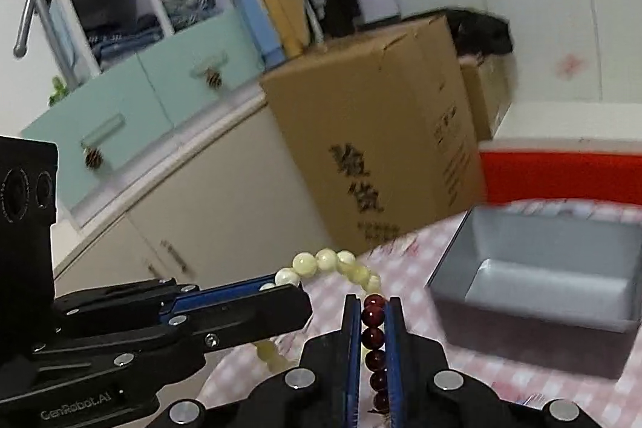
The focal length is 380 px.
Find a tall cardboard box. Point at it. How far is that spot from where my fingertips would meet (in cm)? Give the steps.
Where the fingertips would meet: at (372, 318), depth: about 12.9 cm
Tall cardboard box: at (372, 114), depth: about 83.5 cm
Forward = object depth - fingertip depth = 83.5 - 12.9 = 70.6 cm
Right of the fingertips: about 0.6 cm
Down from the fingertips: about -26.6 cm
Straight-line distance = sqrt(forward^2 + right^2 + down^2) = sqrt(70.6^2 + 0.6^2 + (-26.6)^2) = 75.4 cm
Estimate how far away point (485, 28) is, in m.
1.005
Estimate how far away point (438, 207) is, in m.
0.929
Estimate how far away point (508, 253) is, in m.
0.306
